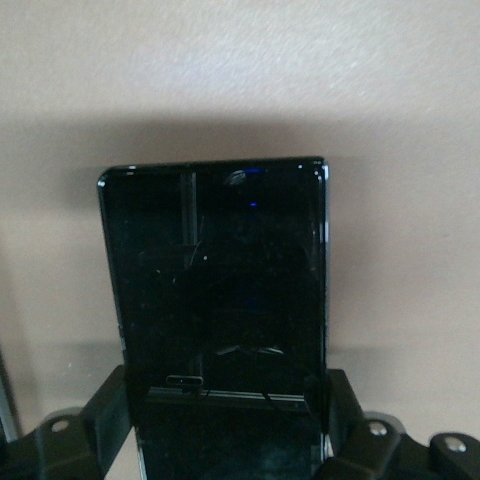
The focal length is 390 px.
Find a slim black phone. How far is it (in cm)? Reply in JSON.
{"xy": [218, 244], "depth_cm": 11.8}
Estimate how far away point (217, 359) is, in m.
0.130
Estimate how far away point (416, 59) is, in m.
0.120
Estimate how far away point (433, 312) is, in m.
0.149
